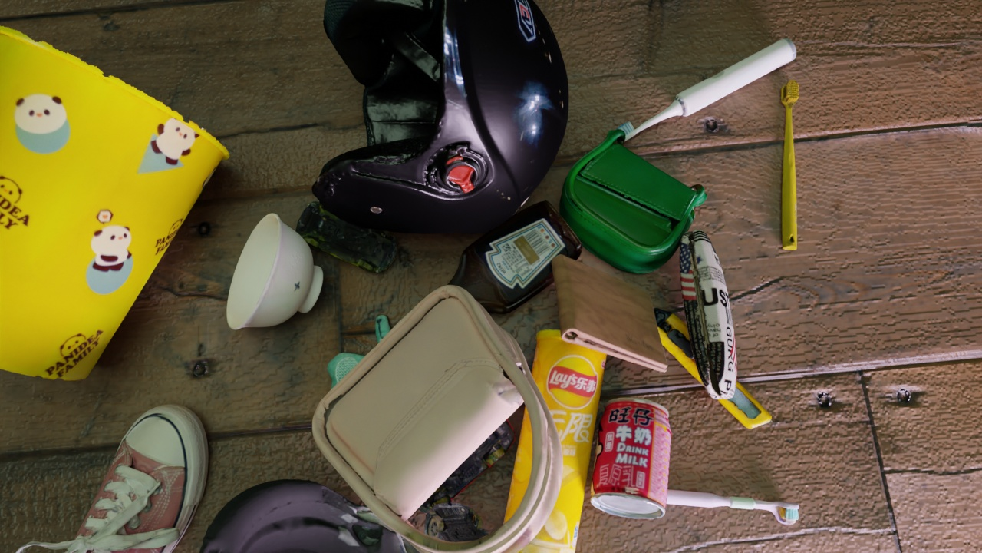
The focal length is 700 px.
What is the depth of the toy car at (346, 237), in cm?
72.9
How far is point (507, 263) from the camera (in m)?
0.69
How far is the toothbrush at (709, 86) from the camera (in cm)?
76.2
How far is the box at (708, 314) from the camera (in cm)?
66.5
